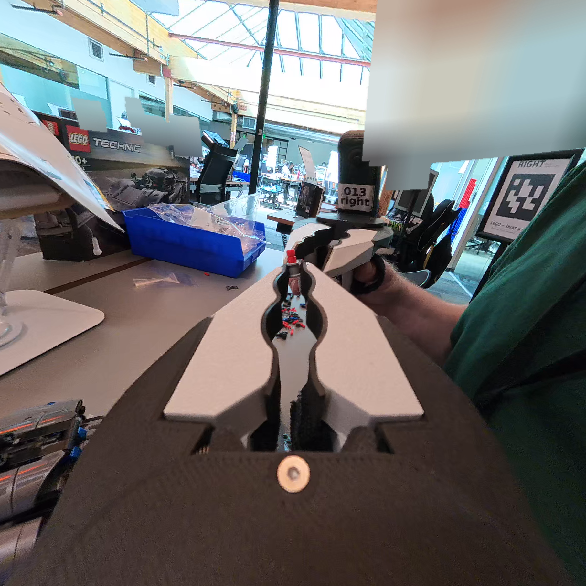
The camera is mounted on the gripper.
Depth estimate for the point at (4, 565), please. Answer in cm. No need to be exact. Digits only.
14
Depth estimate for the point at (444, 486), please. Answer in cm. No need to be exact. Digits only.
5
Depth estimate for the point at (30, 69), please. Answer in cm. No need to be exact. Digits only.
484
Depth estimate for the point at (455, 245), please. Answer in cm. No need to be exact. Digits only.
414
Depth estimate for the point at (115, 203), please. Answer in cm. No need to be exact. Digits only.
59
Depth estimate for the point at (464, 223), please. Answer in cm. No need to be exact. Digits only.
407
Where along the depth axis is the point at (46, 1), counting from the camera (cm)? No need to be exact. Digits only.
464
